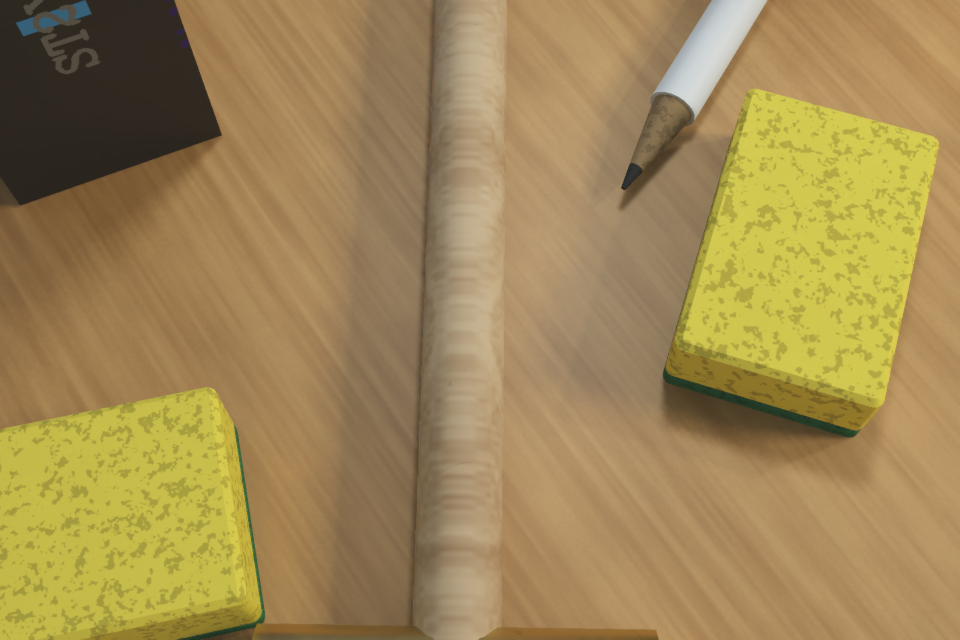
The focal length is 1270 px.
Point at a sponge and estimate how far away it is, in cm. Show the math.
Pixel: (804, 264)
Edge pixels: (765, 412), (852, 115)
Size in the image = sqrt((852 - 765)**2 + (412 - 115)**2) = 309 px
Actual size ~ 9.9 cm
Depth = focal length * actual size / size in the image = 1270 * 9.9 / 309 = 40.7 cm
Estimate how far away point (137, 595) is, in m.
0.336
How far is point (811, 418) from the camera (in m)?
0.387
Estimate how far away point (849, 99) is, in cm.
44.0
